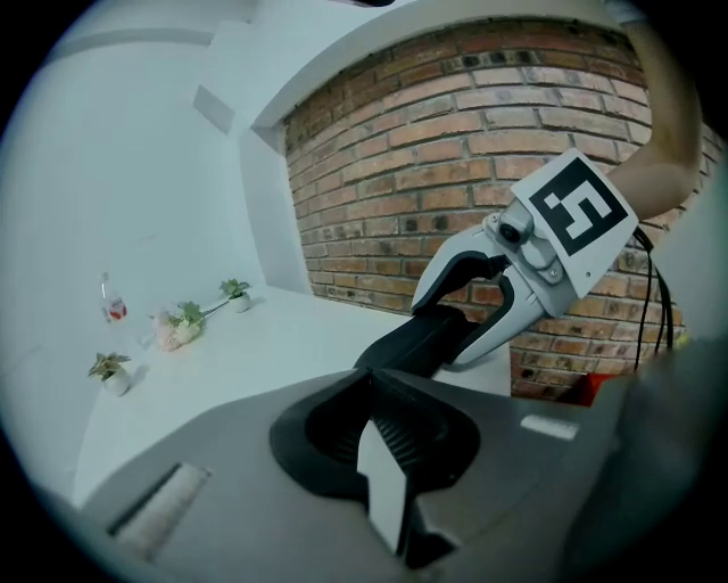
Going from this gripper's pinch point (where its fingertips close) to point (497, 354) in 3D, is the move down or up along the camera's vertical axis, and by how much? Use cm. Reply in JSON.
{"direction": "down", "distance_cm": 2.9}

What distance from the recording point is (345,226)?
0.54m

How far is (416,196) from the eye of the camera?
388 millimetres

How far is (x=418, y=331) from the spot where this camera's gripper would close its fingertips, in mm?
61

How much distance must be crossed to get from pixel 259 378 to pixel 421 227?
451 millimetres

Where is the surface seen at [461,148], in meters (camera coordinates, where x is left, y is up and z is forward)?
(-0.208, 0.306, 0.288)

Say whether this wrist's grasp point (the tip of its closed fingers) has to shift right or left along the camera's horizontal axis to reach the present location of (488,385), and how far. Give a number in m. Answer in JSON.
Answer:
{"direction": "right", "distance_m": 0.119}

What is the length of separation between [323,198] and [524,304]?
2.017 ft

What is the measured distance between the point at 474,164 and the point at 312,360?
48.6cm

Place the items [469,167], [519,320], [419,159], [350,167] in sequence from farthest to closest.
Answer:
[350,167] > [419,159] > [469,167] > [519,320]

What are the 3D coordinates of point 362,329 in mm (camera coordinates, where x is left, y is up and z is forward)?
(7, -70, 281)

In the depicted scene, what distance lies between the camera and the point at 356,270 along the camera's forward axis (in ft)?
1.91

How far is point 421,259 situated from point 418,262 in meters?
0.01

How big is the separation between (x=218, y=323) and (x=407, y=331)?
45.2 centimetres

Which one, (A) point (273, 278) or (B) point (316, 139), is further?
(A) point (273, 278)

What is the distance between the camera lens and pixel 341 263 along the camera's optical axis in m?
0.61

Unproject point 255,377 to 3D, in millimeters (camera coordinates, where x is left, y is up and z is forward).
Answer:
(153, -124, 198)

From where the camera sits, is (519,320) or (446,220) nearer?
(519,320)

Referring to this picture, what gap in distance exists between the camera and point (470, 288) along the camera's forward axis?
39.2 centimetres

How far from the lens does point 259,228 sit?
57.1 centimetres

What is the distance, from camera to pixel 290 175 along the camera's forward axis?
603mm

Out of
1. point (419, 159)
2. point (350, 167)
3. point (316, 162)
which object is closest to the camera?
point (419, 159)

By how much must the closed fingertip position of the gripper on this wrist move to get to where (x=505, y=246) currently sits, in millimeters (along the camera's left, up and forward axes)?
(-113, 89, 14)

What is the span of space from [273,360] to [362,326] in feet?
0.50

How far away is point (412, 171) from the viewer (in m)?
0.37

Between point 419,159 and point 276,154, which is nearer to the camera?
point 419,159

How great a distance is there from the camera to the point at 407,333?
157 millimetres
